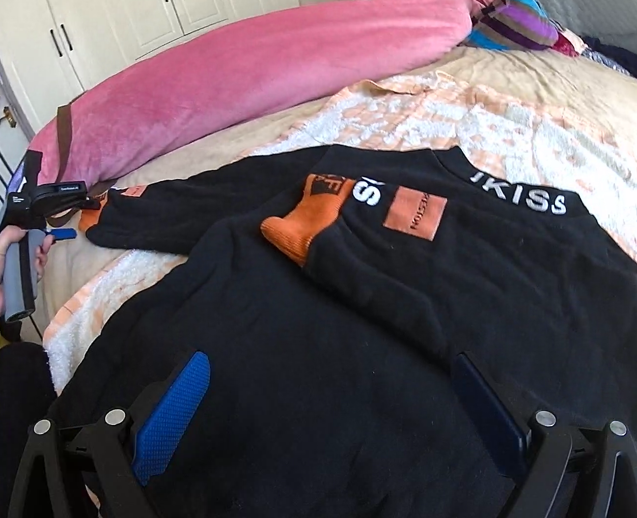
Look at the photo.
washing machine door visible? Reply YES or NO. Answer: NO
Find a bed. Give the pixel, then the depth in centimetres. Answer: <505, 75>, 50cm
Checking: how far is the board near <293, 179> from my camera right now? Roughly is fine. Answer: not in frame
